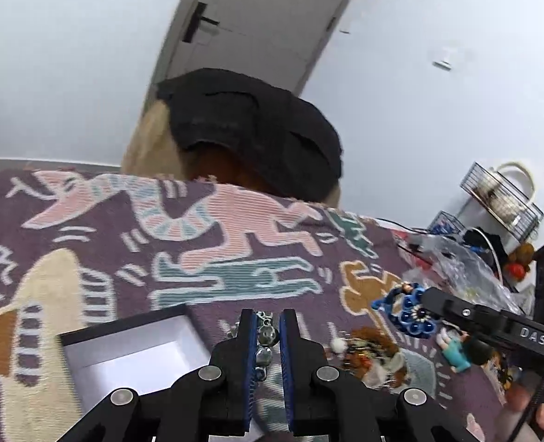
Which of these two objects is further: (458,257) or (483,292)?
(458,257)

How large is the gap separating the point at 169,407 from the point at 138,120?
165.3 centimetres

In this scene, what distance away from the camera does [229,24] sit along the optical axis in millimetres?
1245

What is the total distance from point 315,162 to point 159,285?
49.4cm

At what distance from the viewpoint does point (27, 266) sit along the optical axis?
0.673ft

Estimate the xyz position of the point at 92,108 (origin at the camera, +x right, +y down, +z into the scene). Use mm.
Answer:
(-958, -629, 1235)

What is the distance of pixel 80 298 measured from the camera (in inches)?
8.47

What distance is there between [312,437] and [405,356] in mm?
203

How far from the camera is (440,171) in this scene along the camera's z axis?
0.92 m

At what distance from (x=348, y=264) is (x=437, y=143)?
2.571 ft

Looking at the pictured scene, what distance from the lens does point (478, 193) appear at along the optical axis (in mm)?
702

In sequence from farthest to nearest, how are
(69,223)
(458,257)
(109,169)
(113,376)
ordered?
1. (109,169)
2. (458,257)
3. (69,223)
4. (113,376)

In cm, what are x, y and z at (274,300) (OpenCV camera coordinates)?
(0.3, 9.3, 32.6)

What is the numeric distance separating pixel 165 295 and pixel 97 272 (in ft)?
0.25

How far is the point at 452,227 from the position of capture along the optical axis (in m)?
0.76

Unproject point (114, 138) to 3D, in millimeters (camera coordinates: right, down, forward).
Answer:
(-893, -491, 1412)

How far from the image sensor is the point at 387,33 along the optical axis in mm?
1117

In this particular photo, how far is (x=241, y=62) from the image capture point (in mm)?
1430

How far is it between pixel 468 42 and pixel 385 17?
0.53 m

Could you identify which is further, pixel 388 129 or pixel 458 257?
pixel 388 129

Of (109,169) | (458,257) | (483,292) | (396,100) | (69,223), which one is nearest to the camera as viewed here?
(69,223)

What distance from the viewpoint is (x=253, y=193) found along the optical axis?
44.7cm

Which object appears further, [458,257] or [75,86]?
[75,86]
